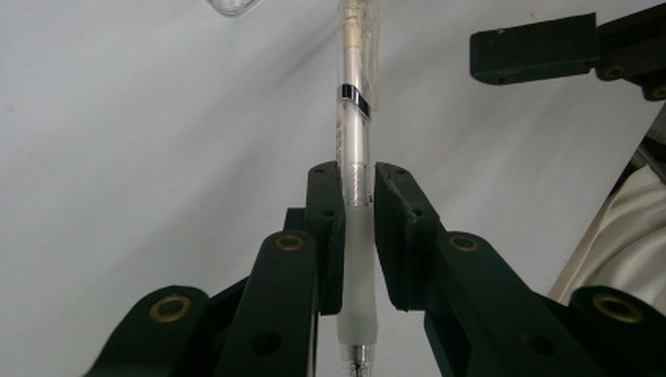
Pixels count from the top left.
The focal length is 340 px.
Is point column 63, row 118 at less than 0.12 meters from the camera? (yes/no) No.
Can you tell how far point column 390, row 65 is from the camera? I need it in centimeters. 20.4 centimeters.
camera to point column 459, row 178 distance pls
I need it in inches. 8.0 inches.
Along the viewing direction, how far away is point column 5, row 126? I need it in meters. 0.148 meters.
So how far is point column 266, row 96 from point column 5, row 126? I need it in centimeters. 11.4 centimeters.
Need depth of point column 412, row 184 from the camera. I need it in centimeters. 9.5 centimeters.
